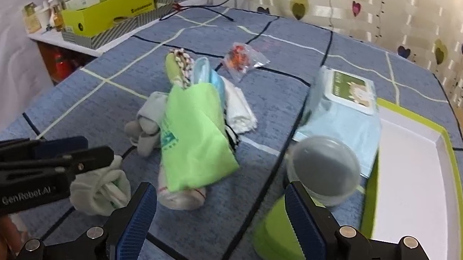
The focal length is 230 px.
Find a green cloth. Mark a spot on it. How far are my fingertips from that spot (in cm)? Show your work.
Where the fingertips would meet: pixel (220, 188), depth ≈ 12.9 cm
Green cloth: pixel (197, 157), depth ≈ 19.9 cm
Ahead = object depth - fingertip depth = 19.9 - 12.9 = 7.0 cm
Right of the fingertips ≈ -1.9 cm
Down from the fingertips ≈ -0.9 cm
Distance = √(ahead² + right² + down²) = √(7.0² + (-1.9)² + (-0.9)²) = 7.3 cm
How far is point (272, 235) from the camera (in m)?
0.146
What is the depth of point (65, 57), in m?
0.890
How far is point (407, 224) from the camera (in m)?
0.184
